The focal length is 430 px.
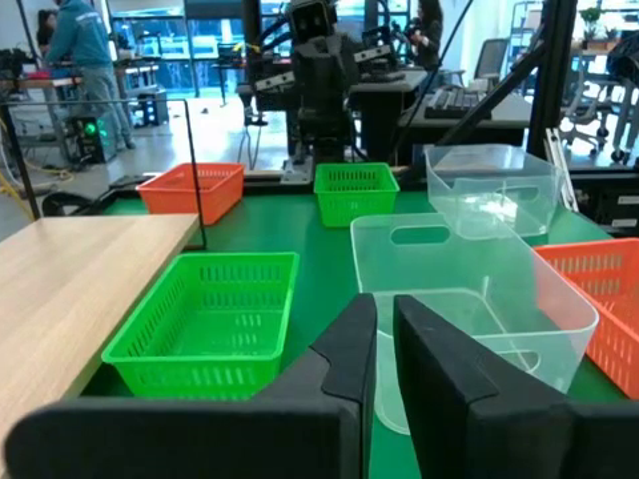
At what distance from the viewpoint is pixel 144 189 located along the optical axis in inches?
23.86

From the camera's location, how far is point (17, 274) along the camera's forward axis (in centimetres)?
38.9

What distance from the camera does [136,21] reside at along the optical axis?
4042 millimetres

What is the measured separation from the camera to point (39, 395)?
9.64 inches

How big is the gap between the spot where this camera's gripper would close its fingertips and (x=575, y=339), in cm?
18.3

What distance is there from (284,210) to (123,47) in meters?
4.278

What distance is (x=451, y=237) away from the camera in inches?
16.27

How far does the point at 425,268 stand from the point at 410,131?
2.190 ft

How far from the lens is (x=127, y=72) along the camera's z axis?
4221mm

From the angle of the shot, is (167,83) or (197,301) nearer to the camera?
(197,301)

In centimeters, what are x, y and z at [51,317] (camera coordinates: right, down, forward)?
(-19.6, 5.7, 32.1)

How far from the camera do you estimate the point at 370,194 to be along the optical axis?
553mm

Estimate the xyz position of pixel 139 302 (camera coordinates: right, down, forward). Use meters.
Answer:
(-0.144, 0.051, 0.350)

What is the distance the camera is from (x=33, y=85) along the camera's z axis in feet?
12.320

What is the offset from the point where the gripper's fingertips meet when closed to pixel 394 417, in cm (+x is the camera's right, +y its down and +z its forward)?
(3.3, 9.5, 16.6)

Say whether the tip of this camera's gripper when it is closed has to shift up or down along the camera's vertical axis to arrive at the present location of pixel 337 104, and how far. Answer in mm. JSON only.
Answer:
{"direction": "up", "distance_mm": 234}

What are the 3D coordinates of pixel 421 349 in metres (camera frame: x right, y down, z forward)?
(0.019, 0.020, 0.077)

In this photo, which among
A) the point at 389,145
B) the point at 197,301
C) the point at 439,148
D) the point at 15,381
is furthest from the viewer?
the point at 389,145

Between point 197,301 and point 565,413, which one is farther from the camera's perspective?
point 197,301

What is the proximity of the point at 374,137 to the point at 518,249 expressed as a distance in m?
0.760

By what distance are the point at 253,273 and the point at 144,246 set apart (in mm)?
123

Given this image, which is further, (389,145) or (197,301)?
(389,145)

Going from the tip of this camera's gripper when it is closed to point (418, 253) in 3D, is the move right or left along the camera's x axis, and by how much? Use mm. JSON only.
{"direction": "right", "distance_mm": 82}

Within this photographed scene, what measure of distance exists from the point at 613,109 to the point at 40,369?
424.4 cm

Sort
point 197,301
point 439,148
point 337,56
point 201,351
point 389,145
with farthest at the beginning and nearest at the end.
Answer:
point 389,145
point 439,148
point 337,56
point 197,301
point 201,351

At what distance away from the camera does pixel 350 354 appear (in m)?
0.073
